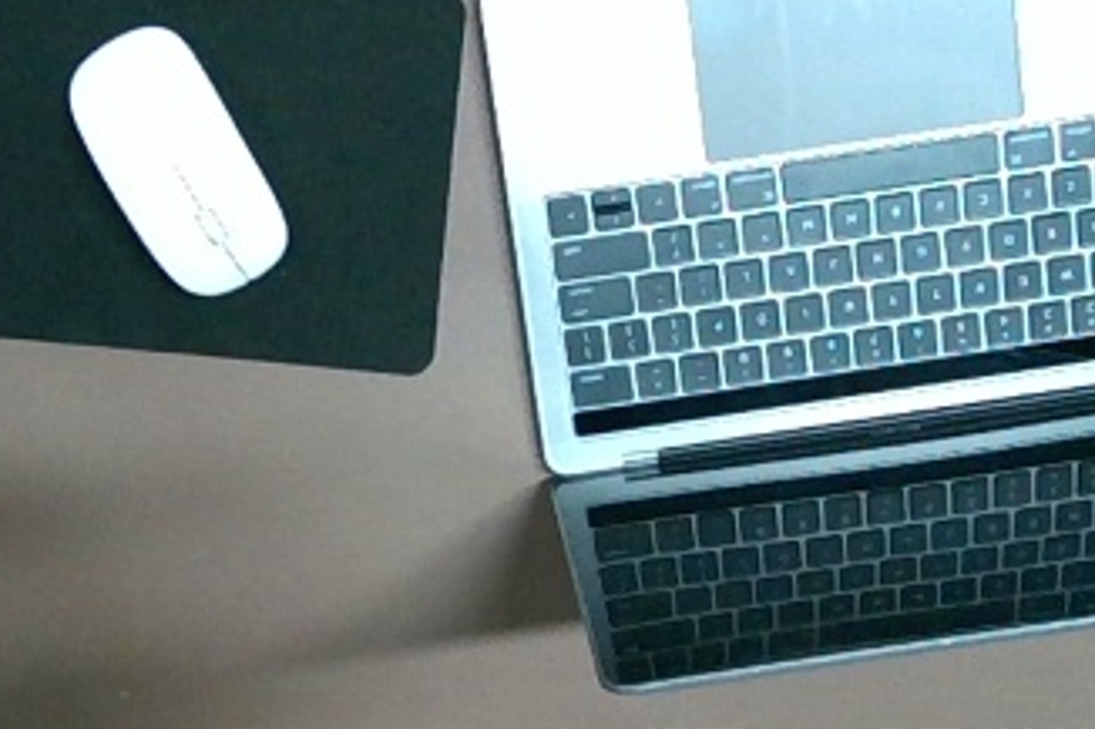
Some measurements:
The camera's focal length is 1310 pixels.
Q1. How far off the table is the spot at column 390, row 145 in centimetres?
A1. Its height is 0.0cm.

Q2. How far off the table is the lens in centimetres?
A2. The camera is at 55.8cm.

